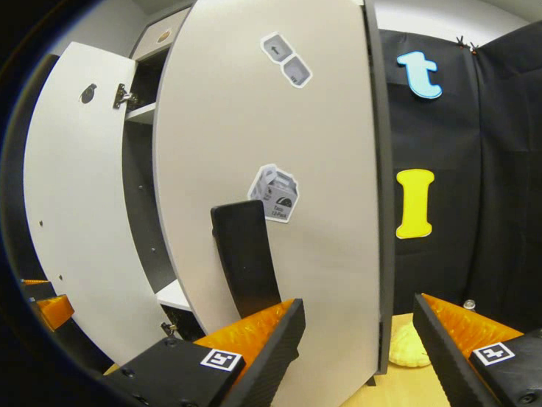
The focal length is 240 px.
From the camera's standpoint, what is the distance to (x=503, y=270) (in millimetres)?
609

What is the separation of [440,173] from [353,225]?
0.832m

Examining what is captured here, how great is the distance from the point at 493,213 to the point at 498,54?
34.03 inches

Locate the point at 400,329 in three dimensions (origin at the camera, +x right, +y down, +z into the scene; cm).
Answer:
(36.6, 46.6, 57.1)

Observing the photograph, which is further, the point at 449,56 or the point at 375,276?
the point at 449,56

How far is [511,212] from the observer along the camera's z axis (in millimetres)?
574

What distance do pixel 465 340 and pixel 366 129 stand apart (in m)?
0.275

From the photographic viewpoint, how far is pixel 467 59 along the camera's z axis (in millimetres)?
662

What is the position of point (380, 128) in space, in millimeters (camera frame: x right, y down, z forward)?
(136, -112, 267)

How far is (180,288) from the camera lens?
0.522 meters

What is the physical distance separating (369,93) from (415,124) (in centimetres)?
73.0

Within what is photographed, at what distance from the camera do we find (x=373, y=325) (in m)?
0.321

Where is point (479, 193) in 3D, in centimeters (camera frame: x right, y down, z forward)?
(94.1, -4.6, 77.7)

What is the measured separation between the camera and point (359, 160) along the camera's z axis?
0.265 metres

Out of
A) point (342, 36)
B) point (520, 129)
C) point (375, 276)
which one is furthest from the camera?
point (520, 129)

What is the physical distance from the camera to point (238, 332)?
0.107 meters

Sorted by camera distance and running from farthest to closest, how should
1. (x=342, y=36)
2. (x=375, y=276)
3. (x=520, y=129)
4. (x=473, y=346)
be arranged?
(x=520, y=129) > (x=375, y=276) > (x=342, y=36) > (x=473, y=346)

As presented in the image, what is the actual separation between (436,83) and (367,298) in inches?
41.50

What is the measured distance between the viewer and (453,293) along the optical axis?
2.859ft

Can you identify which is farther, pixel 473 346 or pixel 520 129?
pixel 520 129

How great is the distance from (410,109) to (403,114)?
47 millimetres

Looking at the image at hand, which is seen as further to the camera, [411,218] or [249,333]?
[411,218]

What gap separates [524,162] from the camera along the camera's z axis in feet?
1.556
